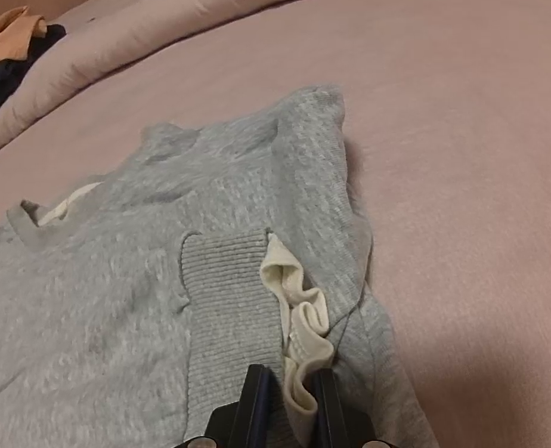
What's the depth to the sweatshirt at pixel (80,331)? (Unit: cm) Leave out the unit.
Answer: 16.3
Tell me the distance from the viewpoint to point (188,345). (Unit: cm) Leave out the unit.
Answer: 13.6
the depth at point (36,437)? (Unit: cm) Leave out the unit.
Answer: 13.1
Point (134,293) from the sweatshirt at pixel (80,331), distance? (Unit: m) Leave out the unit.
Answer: 0.038
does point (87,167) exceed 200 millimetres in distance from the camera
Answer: Yes.
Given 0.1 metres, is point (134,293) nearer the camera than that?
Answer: No.
